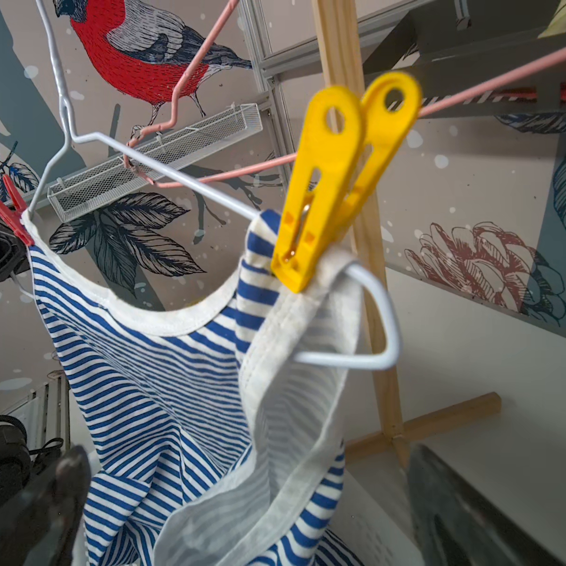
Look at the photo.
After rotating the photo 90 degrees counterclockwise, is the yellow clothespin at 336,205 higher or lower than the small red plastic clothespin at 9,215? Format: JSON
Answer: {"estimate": "higher"}
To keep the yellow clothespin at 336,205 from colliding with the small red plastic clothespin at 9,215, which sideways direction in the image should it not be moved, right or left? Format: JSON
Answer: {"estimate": "left"}
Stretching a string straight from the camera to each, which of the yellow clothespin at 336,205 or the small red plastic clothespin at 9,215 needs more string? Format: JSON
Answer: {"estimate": "the small red plastic clothespin"}
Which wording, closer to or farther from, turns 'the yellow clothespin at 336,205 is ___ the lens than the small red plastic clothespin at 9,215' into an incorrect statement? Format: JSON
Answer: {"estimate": "farther from"}
